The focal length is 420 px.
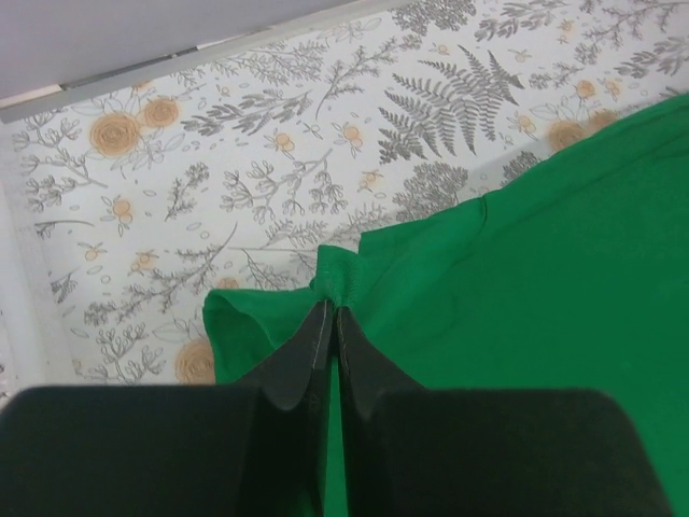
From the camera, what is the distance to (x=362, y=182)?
1.137ft

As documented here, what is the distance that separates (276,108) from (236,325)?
18.7 centimetres

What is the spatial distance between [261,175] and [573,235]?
25.8 centimetres

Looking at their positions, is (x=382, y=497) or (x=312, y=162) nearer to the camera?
(x=382, y=497)

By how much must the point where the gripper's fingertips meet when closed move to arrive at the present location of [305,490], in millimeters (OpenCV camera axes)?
(-3, 18, -84)

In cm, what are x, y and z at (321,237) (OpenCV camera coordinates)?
(-1.1, -1.9, 33.2)

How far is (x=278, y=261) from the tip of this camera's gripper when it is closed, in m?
0.18

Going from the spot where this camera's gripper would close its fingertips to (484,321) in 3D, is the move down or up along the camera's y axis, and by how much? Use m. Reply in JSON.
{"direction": "down", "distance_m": 0.027}

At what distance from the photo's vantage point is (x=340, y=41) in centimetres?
38.0

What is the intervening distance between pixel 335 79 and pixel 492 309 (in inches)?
9.28

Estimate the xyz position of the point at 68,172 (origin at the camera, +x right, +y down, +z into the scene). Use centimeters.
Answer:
(-21.2, -7.1, 33.2)

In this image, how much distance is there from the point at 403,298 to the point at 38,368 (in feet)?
0.86

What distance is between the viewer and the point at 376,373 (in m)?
0.09

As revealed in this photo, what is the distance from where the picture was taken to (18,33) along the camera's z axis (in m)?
0.31

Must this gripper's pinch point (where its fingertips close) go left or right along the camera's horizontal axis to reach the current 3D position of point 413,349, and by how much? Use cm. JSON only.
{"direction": "right", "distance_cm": 5.9}

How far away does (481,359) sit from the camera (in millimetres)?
314

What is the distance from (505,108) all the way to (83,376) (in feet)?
1.32

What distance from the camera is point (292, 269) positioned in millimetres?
324

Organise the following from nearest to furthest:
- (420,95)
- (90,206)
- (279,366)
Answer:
(279,366), (90,206), (420,95)

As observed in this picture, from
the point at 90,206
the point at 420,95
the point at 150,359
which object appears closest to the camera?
the point at 150,359

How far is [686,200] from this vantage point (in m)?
0.35

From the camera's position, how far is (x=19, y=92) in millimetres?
350

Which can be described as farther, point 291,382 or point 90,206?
point 90,206

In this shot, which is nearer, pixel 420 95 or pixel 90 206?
pixel 90 206

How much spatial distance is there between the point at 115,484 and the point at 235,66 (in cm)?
39.2

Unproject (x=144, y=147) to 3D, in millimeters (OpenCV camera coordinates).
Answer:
(-156, -94, 341)

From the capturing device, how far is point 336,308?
140mm
